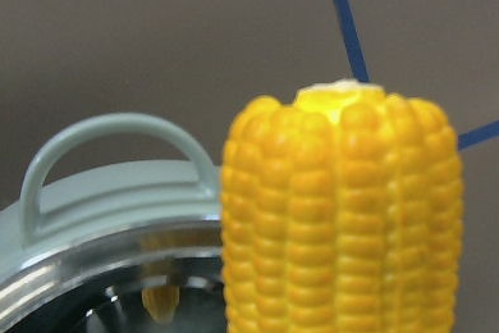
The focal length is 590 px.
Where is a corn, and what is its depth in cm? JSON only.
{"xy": [342, 188], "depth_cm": 10.3}
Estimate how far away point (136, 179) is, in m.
0.252
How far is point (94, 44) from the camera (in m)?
0.313
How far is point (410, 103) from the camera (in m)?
0.114
